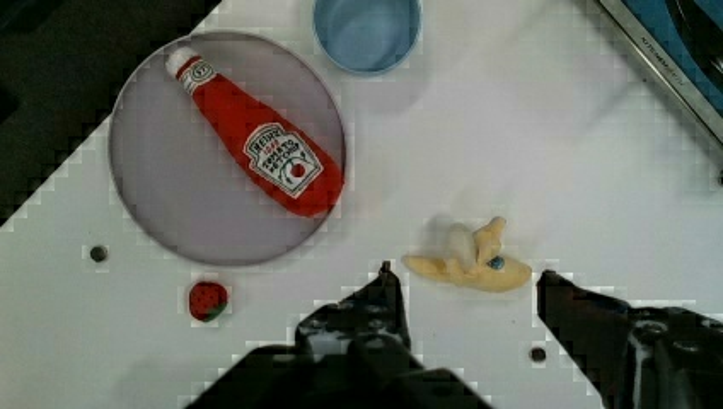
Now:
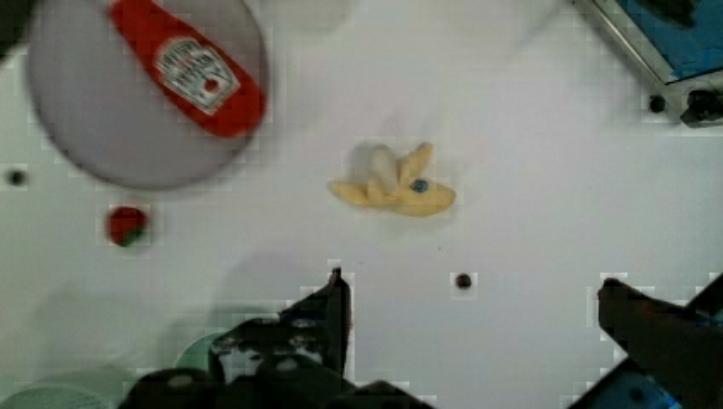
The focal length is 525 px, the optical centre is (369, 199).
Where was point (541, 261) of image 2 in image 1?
[448, 165]
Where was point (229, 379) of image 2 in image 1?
on the gripper
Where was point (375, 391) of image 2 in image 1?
on the gripper
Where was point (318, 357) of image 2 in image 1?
on the gripper
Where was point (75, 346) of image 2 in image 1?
out of view
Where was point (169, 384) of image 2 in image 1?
on the gripper
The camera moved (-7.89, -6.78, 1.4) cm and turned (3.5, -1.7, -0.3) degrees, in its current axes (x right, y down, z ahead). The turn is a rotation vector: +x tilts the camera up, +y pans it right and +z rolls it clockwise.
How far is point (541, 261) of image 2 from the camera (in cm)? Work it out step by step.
Same point in image 1: (448, 165)
Lens distortion: small
Without the rotation = (448, 165) rotated by (-3.5, 1.7, 0.3) degrees = (464, 197)
Parallax in x = 464 − 541 = -77 px
Pixels from centre = 464 − 369 = 95 px
Depth = (focal length × move right − pixels from centre × move ahead) ÷ parallax = (525 × (-7.89) − 95 × 1.4) ÷ (-77) = (-4142.25 − 133) ÷ (-77) = -4275.25 ÷ (-77) = 55.5 cm
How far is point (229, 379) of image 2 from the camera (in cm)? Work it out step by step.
Same point in image 1: it moves with the camera, so can't triangulate
Estimated depth ≈ 10.2 cm
